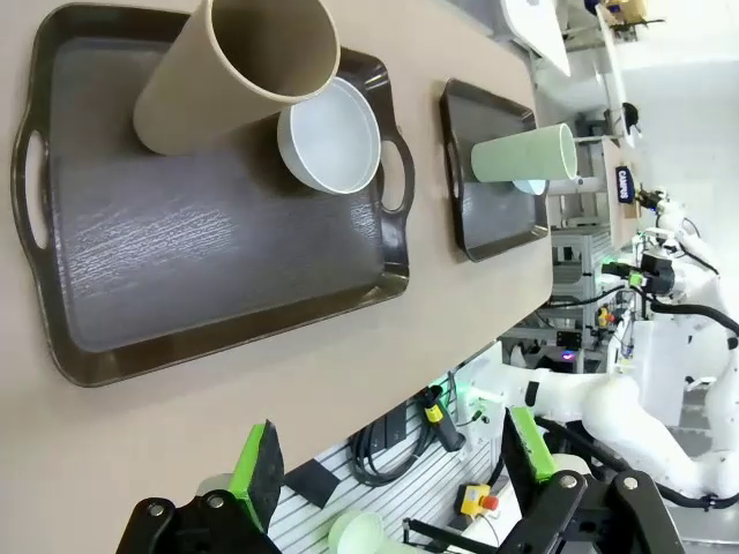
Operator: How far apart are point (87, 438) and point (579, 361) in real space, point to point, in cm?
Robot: 315.0 cm
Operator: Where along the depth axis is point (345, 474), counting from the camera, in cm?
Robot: 66.7 cm
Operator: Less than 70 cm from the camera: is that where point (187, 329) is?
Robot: yes
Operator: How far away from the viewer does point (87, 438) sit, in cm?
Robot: 25.6 cm
